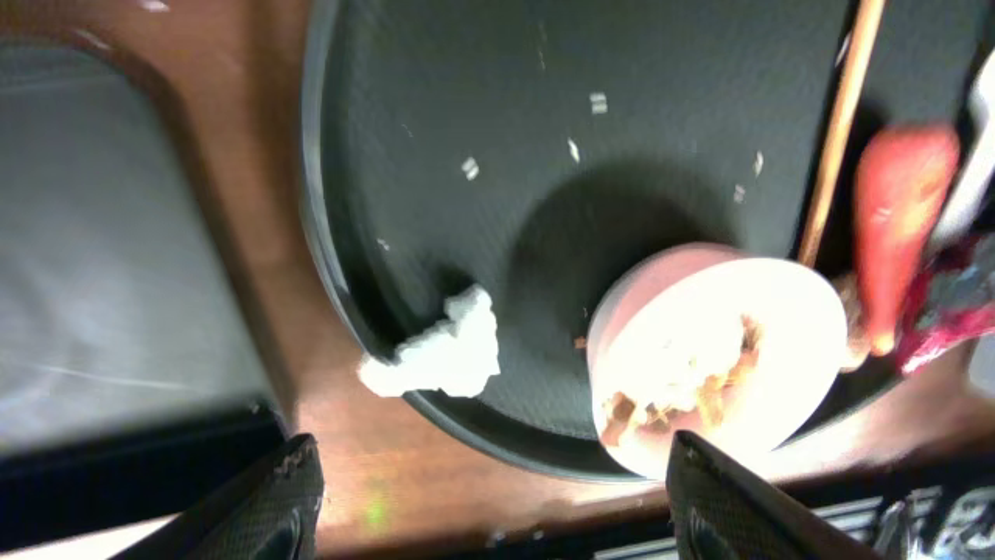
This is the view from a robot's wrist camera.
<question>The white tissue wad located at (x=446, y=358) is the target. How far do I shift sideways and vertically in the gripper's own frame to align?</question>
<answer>left: 2.2cm, down: 5.6cm</answer>
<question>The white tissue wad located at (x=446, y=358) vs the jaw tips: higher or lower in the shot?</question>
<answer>higher</answer>
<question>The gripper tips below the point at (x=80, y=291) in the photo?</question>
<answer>yep</answer>
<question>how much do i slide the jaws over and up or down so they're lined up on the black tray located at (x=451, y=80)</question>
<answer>left: 1.8cm, up: 5.6cm</answer>
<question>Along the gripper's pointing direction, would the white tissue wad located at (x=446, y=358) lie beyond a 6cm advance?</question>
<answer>yep</answer>
